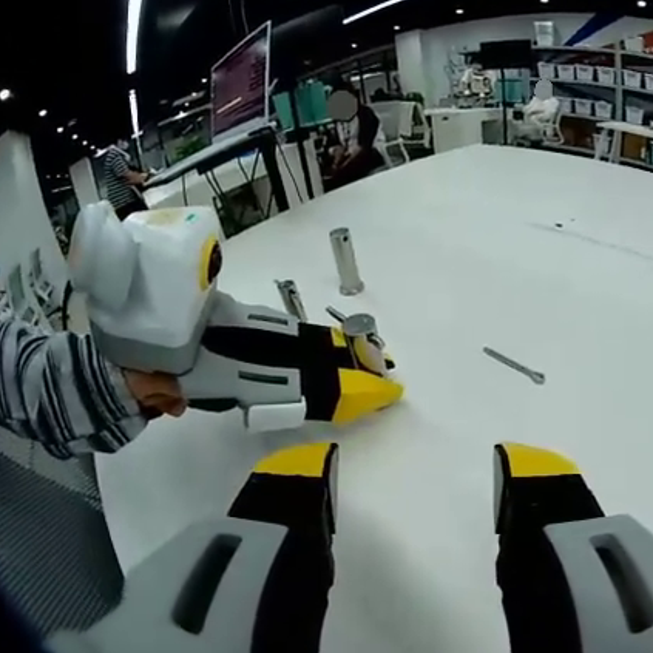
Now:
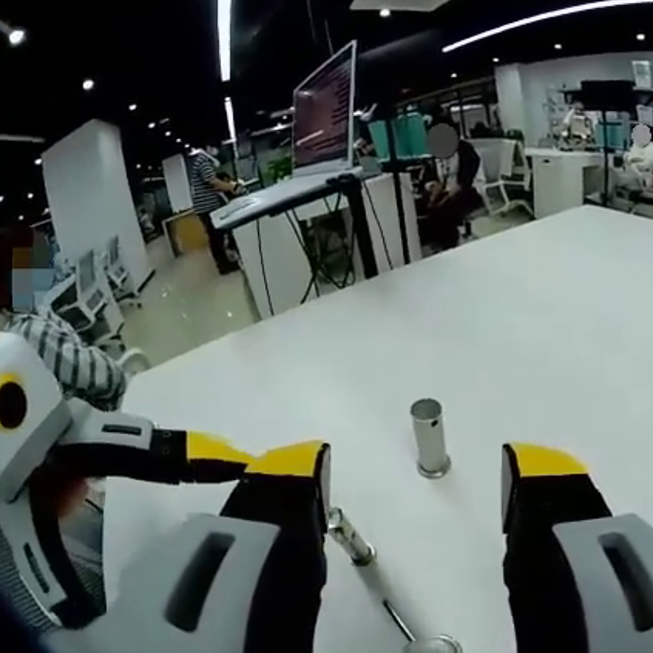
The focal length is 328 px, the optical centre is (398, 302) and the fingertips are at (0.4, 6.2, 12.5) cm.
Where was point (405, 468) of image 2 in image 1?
[329, 292]
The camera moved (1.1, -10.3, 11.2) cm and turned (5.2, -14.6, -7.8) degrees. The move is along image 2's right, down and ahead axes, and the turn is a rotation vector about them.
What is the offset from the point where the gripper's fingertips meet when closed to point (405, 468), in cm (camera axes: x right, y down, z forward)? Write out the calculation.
Match in image 1: (329, 292)
Lens distortion: too large to triangulate
Depth by eye ≈ 22.2 cm
Right of the camera ≈ 0.5 cm
Down from the camera ≈ 12.4 cm
From the fingertips = (right, down, depth) - fingertips = (0.5, 12.4, 22.2) - (0.4, 6.2, 12.5) = (0.1, 6.2, 9.7) cm
Would the fingertips close on that exact spot? no
